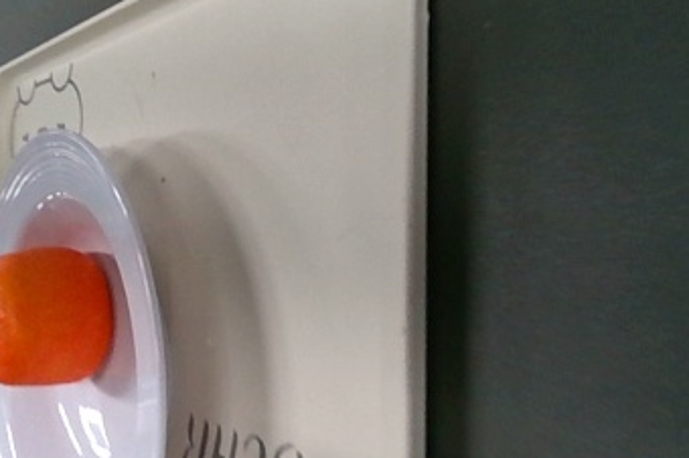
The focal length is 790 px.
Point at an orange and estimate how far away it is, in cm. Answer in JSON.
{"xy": [39, 304], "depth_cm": 35.4}
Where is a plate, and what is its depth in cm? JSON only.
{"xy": [69, 450], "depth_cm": 42.1}
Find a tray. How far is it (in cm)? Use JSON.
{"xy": [250, 92], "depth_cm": 29.3}
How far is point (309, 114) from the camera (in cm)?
26.6
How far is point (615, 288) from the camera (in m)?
0.18
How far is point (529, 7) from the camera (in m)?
0.20
